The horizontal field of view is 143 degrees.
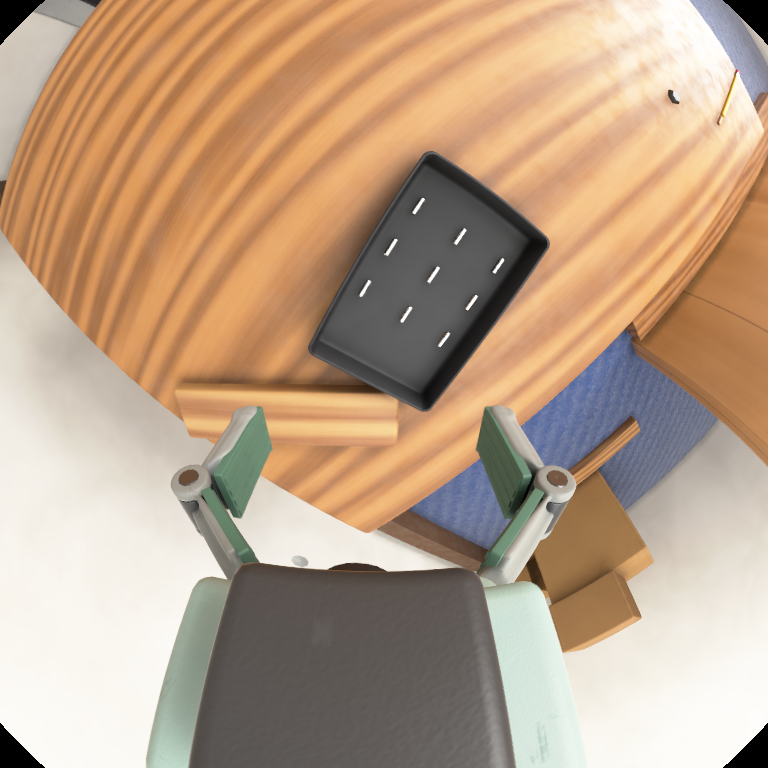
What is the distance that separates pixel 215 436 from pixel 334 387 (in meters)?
0.163

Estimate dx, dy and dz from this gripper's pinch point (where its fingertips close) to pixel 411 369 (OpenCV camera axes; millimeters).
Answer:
(33, -34, 176)

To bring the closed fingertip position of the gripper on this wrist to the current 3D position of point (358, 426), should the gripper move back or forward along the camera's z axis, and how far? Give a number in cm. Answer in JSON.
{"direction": "forward", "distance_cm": 18.6}

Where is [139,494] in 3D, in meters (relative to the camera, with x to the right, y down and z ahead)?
(-0.727, 0.328, 0.674)

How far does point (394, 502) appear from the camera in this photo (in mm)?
413

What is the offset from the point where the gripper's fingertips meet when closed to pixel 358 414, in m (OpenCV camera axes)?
(-0.021, 0.011, 0.178)

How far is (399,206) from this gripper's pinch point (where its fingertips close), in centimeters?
20.1

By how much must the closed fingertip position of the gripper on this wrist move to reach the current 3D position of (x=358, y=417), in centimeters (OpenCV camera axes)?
(-2.1, 1.5, 18.0)

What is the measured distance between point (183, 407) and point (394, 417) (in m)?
0.246

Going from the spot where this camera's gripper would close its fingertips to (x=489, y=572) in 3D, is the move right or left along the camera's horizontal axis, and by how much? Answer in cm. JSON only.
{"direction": "right", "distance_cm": 3.3}

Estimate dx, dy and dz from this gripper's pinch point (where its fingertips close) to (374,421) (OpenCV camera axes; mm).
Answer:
(-5, 19, 183)

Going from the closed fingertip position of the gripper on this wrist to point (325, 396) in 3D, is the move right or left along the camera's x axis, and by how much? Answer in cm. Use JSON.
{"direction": "left", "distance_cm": 5.3}

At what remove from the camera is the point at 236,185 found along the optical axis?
22.1cm

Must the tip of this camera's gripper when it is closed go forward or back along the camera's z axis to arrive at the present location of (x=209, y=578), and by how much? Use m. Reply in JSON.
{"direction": "back", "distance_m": 0.088}

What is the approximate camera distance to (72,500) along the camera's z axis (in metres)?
0.482

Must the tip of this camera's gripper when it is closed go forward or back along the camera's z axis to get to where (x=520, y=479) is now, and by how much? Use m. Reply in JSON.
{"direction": "back", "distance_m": 0.043}

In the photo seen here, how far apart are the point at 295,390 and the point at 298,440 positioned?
0.061 m

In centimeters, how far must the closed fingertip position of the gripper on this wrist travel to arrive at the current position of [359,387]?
18.0

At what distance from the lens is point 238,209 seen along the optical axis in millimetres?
232

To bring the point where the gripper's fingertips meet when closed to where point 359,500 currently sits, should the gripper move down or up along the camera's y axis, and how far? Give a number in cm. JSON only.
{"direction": "down", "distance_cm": 14.3}
